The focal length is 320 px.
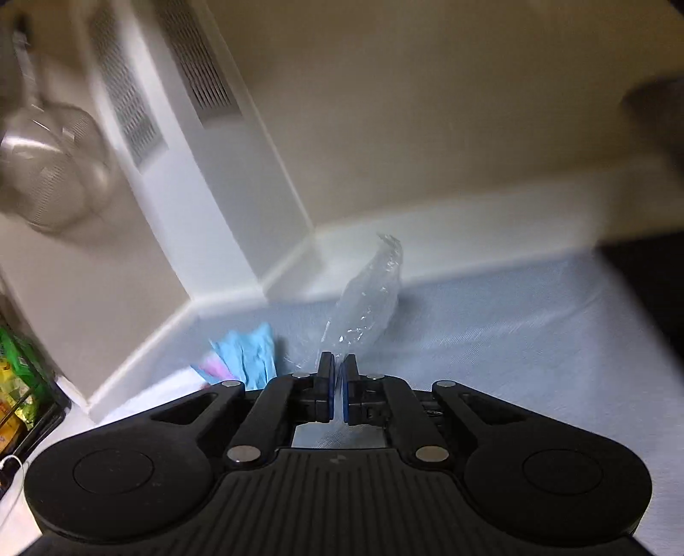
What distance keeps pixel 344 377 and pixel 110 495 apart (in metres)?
0.084

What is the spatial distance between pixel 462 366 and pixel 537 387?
57 mm

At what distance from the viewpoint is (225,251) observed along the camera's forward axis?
0.364 m

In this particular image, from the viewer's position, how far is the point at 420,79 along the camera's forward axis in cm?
31.4

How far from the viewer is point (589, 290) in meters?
0.191

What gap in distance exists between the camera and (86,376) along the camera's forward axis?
0.285 metres

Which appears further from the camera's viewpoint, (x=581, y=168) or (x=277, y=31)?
(x=277, y=31)

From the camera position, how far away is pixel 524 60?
0.251 metres

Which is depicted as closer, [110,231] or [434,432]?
[434,432]

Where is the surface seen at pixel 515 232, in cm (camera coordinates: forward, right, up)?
(34.9, 21.7, 6.5)

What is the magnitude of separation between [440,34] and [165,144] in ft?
1.149

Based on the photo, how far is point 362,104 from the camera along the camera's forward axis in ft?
1.170

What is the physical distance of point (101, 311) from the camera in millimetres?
319

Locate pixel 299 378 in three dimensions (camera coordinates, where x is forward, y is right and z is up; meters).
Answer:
(0.098, -0.013, -0.029)

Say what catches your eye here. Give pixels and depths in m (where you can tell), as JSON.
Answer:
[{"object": "crumpled clear plastic wrapper", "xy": [368, 295]}, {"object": "grey-blue mat", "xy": [513, 342], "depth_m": 0.198}]

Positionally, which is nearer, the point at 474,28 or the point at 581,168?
the point at 474,28

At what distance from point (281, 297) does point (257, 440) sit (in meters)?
0.324

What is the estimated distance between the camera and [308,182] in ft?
1.443
